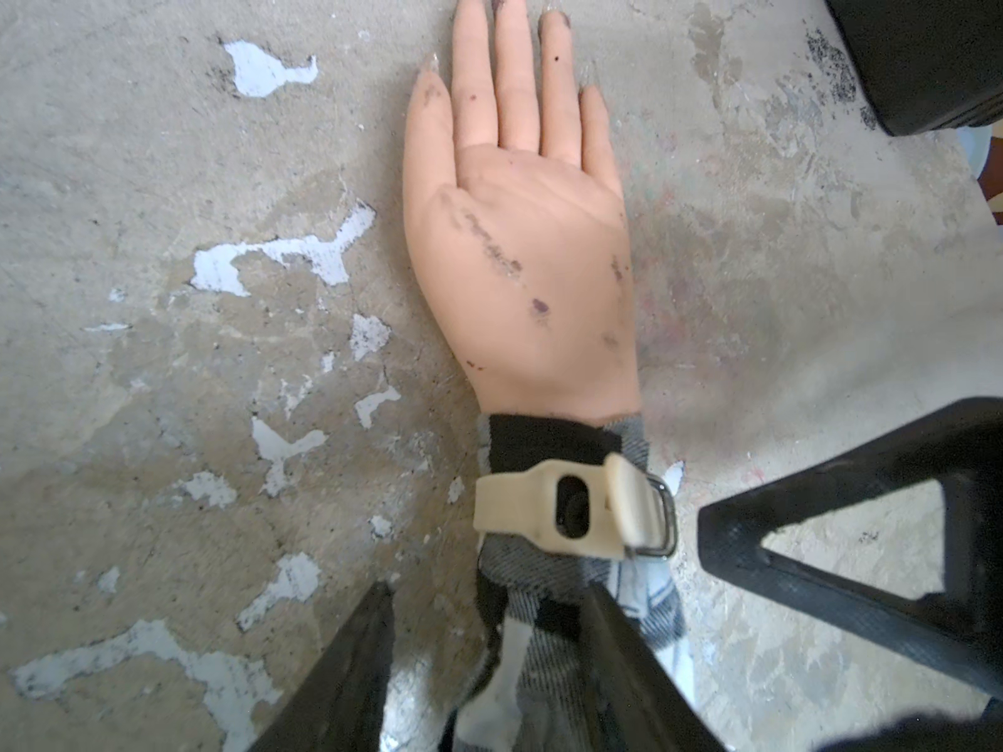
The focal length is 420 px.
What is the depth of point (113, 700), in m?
0.107
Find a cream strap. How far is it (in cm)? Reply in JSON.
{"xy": [634, 528], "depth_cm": 10.0}
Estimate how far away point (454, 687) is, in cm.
13.7
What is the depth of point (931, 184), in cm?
33.4
